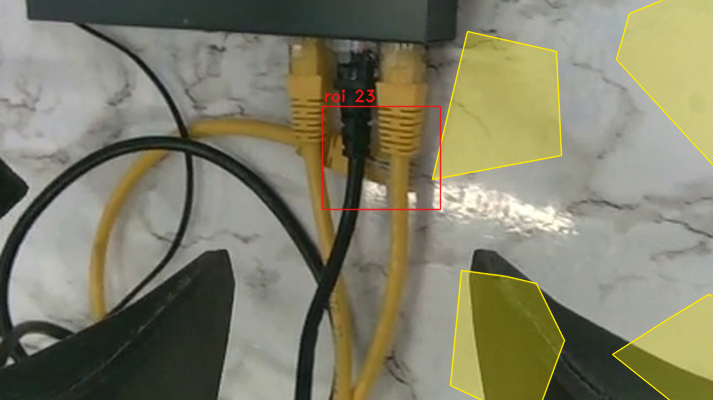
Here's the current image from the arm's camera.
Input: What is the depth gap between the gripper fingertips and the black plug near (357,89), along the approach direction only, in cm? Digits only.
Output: 7.4
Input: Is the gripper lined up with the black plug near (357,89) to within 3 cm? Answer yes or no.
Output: Yes
